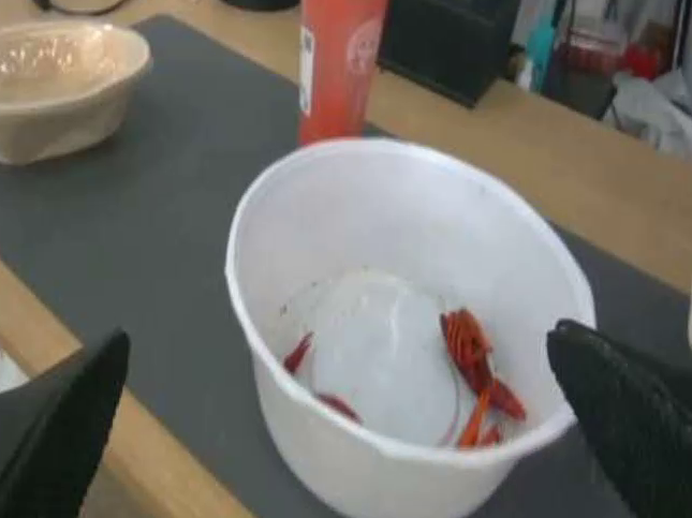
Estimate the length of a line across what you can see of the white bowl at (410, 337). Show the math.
Actual size ≈ 22.2 cm
Endpoints: (265, 170), (518, 460)
Size in the image = √((518 - 265)² + (460 - 170)²) = 385 px
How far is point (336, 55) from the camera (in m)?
0.448
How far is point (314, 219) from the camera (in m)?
0.428
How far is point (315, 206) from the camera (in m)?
0.423
